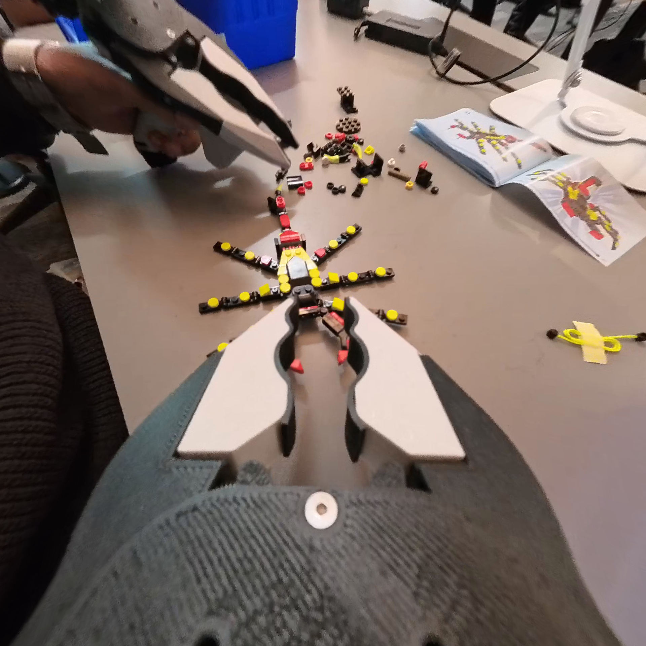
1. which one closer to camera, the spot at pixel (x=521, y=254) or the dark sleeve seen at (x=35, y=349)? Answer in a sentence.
Weighing the spot at pixel (x=521, y=254) against the dark sleeve seen at (x=35, y=349) for camera distance, the nearer is the dark sleeve seen at (x=35, y=349).
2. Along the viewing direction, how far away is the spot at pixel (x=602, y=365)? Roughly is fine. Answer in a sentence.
The z-distance from the camera to the spot at pixel (x=602, y=365) is 200 millimeters.
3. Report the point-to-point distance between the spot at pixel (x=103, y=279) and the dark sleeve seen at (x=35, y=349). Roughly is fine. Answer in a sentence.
The estimated distance from the dark sleeve seen at (x=35, y=349) to the spot at pixel (x=103, y=279) is 81 millimeters.
